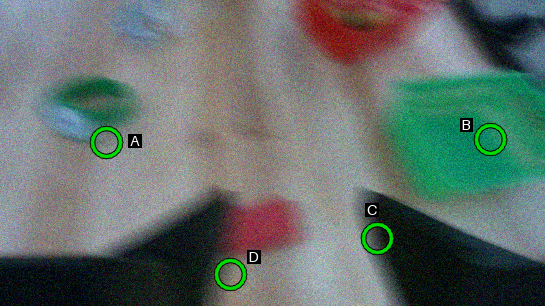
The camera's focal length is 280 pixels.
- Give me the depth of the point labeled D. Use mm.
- 217mm.
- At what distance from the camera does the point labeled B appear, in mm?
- 309mm.
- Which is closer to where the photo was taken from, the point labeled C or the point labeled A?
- The point labeled C.
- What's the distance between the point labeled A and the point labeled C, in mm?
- 258mm.
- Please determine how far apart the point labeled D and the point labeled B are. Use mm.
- 313mm.
